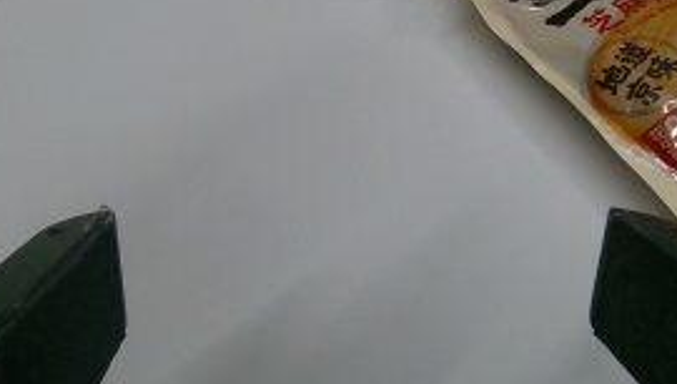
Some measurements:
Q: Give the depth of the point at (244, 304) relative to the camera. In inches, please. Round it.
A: Around 5in.
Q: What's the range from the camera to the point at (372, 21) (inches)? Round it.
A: Around 7in.
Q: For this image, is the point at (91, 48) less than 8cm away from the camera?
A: No.
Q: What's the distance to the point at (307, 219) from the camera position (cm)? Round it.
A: Around 15cm.
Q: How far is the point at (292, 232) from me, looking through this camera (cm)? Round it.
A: Around 15cm.
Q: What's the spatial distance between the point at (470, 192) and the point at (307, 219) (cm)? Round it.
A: Around 5cm.
